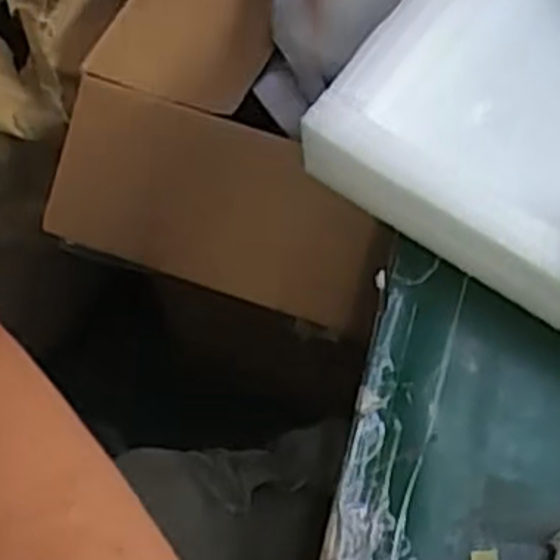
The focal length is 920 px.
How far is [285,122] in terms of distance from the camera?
2.435 feet

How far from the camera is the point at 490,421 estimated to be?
1.267 ft

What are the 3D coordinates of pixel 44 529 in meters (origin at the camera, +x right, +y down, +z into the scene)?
(-0.058, 0.062, 0.236)

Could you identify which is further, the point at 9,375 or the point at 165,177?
the point at 165,177

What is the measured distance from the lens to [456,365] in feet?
1.313

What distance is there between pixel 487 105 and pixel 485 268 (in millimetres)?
88

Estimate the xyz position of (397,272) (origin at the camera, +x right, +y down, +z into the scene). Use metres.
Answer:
(0.054, -0.003, 0.422)

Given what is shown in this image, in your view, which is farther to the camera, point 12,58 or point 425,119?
point 12,58

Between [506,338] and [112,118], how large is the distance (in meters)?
0.459

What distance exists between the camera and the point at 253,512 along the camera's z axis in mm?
541

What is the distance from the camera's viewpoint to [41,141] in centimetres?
81.5

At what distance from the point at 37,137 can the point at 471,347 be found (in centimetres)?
52.7

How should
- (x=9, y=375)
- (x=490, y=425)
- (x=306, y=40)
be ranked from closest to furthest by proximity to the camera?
(x=9, y=375), (x=490, y=425), (x=306, y=40)

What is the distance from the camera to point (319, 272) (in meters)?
0.694

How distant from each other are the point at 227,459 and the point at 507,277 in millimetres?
254

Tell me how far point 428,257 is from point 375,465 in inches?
4.08

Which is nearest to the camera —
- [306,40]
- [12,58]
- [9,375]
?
[9,375]

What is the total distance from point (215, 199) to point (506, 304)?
0.379m

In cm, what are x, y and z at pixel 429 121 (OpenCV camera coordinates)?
(7.0, -7.4, 42.2)

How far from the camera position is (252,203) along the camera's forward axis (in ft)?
2.407

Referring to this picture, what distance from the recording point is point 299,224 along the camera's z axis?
0.708 meters

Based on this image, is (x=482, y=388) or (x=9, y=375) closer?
(x=9, y=375)

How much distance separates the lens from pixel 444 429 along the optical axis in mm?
384
